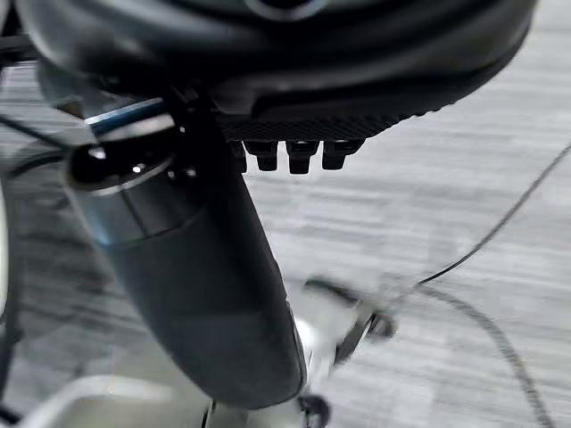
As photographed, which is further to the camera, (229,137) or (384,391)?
(384,391)

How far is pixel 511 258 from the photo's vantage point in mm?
556

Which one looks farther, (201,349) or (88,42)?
(201,349)

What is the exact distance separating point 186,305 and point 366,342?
611 millimetres

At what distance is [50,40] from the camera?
45 millimetres

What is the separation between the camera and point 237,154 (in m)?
0.136

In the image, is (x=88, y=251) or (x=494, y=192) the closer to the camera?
(x=494, y=192)

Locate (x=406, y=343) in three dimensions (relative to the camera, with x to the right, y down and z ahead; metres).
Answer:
(0.259, 0.257, 0.572)

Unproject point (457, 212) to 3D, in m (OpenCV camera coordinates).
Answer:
(0.381, -0.022, 0.594)

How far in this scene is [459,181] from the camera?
1.986 ft

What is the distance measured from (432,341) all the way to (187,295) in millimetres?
645

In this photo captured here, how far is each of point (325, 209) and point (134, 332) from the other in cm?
60.0

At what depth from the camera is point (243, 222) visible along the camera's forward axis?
64mm

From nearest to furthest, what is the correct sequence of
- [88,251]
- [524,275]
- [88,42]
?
[88,42]
[524,275]
[88,251]

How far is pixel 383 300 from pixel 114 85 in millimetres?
627

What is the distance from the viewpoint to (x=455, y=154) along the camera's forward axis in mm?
618

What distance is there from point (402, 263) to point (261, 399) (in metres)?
0.578

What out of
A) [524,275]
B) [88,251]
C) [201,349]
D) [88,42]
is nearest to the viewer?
[88,42]

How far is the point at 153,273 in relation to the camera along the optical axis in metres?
0.056

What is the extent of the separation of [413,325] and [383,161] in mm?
374

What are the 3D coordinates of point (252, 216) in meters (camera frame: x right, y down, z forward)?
(-0.008, -0.002, 0.068)

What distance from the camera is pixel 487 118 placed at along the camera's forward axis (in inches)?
24.41

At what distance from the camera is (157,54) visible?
4.6 centimetres
